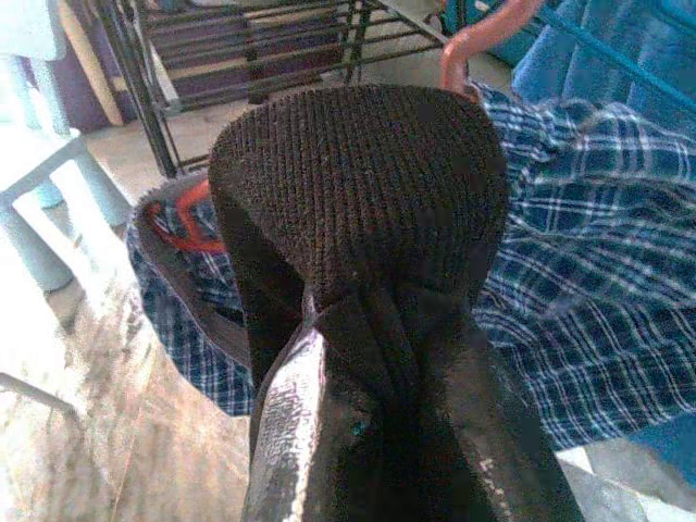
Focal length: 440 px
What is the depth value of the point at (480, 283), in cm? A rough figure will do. 8 cm
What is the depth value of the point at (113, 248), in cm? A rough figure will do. 104 cm
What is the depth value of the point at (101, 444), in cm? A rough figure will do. 76 cm
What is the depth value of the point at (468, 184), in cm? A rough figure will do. 7 cm
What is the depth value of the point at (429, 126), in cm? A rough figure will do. 7 cm
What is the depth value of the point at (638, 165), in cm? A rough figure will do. 17 cm
